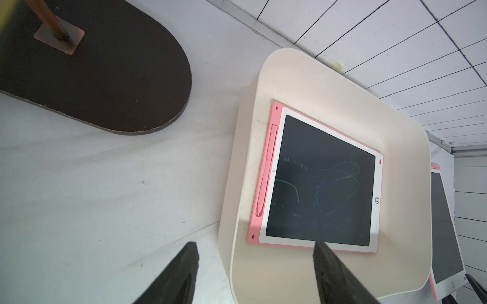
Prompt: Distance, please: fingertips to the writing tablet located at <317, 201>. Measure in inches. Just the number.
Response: 7.7

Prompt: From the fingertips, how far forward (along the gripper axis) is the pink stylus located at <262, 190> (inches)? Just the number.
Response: 4.7

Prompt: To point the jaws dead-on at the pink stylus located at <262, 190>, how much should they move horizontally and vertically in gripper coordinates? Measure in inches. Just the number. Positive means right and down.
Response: 0.6, 2.3

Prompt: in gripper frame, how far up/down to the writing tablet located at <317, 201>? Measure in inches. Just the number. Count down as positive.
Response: 3.6

